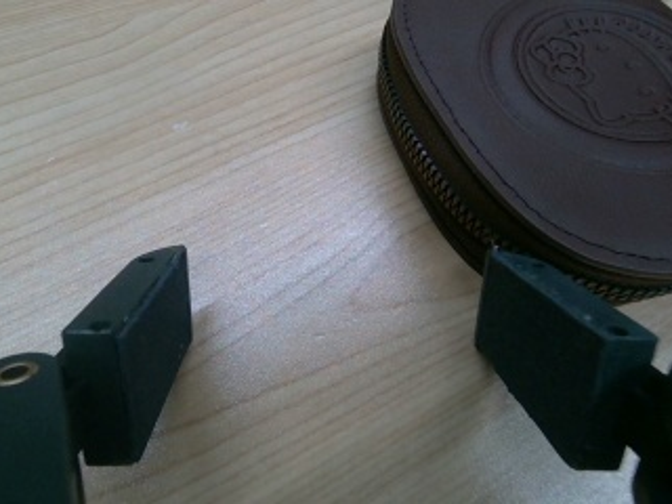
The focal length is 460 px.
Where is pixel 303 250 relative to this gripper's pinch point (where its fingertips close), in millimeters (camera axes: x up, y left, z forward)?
(8, 7, 7)

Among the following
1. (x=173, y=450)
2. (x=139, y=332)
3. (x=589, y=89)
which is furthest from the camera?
(x=589, y=89)

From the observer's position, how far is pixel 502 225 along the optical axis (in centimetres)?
10.6

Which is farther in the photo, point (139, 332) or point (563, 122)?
point (563, 122)

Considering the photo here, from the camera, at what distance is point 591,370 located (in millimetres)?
68

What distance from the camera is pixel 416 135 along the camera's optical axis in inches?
4.72

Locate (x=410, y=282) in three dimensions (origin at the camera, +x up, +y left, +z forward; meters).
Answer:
(-0.008, -0.019, 0.120)

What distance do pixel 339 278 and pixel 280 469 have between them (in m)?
0.047

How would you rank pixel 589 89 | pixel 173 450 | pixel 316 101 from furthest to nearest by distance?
pixel 316 101, pixel 589 89, pixel 173 450

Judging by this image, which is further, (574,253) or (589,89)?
(589,89)

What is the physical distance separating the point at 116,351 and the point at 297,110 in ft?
0.337

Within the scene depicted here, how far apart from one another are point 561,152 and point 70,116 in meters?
0.136

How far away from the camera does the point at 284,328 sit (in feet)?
0.362

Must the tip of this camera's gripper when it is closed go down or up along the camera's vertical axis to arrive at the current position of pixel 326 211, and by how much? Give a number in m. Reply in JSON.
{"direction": "up", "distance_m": 0.019}

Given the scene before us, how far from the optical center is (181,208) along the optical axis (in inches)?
4.81

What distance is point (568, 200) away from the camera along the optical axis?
103 millimetres

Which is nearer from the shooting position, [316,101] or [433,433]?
[433,433]

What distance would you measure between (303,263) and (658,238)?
0.255 ft

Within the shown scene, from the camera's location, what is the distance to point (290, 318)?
0.112 meters

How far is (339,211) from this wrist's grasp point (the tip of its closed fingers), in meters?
0.023

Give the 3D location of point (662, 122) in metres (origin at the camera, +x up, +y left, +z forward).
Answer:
(0.031, -0.077, 0.115)

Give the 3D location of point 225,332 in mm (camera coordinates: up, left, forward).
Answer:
(-19, 27, 108)

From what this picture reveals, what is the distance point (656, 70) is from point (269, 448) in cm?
13.3

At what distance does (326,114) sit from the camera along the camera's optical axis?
144 millimetres

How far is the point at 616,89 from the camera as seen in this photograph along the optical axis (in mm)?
119

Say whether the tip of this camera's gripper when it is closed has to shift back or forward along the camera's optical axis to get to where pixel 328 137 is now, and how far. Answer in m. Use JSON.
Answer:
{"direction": "forward", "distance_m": 0.025}

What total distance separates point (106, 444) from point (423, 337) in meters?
0.074
